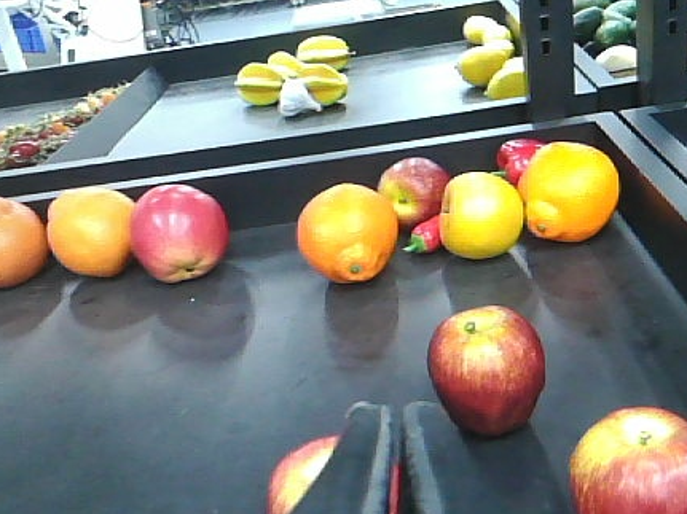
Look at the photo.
Query: If the orange at (346, 228) and the neighbour apple at (485, 350) traded places, would the orange at (346, 228) end up to the right or left of the neighbour apple at (485, 350)?
Result: right
Query: Measured horizontally, which side edge of the photo is a longer distance from the neighbour apple at (485, 350): right or left?
Result: left
Query: Moving a pointer rightward across the image, is the bright apple at (647, 481) reached after the orange at (346, 228)?
Result: yes
Query: If this photo were turned upside down, which would then appear higher in it: the neighbour apple at (485, 350) or the orange at (346, 228)?
Result: the neighbour apple
